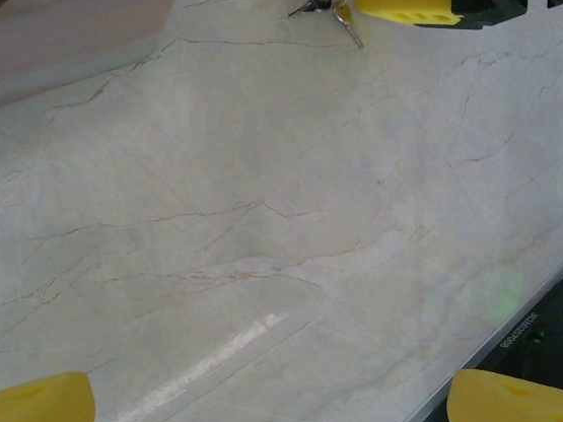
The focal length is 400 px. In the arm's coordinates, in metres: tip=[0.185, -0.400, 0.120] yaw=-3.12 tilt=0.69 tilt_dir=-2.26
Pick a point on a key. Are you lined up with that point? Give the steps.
Key: at (341, 16)
Going straight down, the gripper lands at: (164, 330)
Offset right in the image ≈ 0.097 m
Offset up in the image ≈ 0.170 m
Image right, in the arm's axes = (cos(yaw), sin(yaw)) = (cos(-3.12), sin(-3.12)) = (-1.000, -0.022)
Image up, in the arm's axes = (-sin(yaw), cos(yaw)) = (0.022, -1.000)
Move = offset right · image right + offset up · image up = 0.097 · (-1.000, -0.022) + 0.170 · (0.022, -1.000) = (-0.093, -0.172) m
Target = tip + move = (0.185, -0.400) + (-0.093, -0.172) = (0.092, -0.572) m
Distance to move = √((-0.093)² + (-0.172)²) = 0.196 m
Lined up (within 0.02 m)? 0.196 ≥ 0.02, so no
